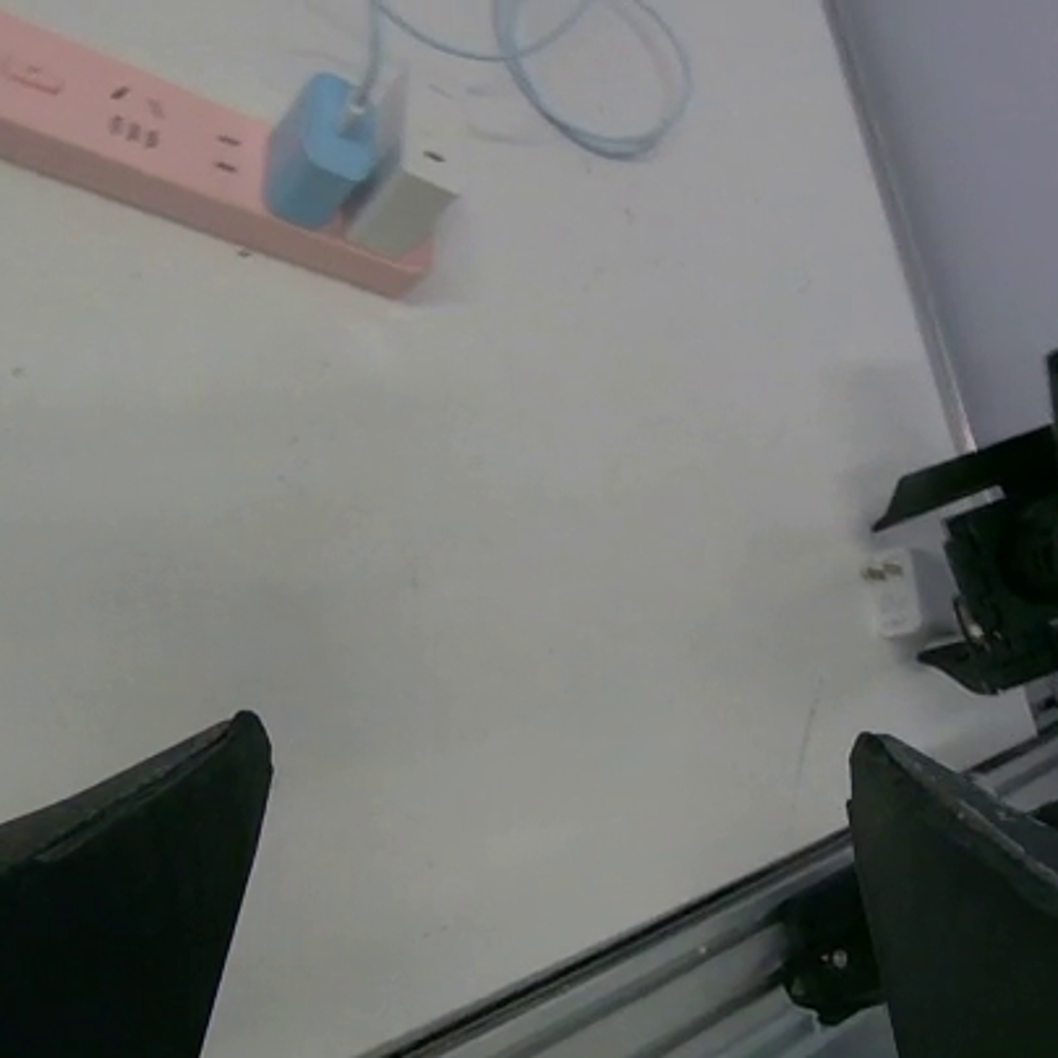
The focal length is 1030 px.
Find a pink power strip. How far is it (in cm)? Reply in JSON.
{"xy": [6, 87], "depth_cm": 36.3}
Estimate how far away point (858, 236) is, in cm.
72.7
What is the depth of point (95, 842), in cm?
9.9
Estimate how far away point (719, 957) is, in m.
0.514
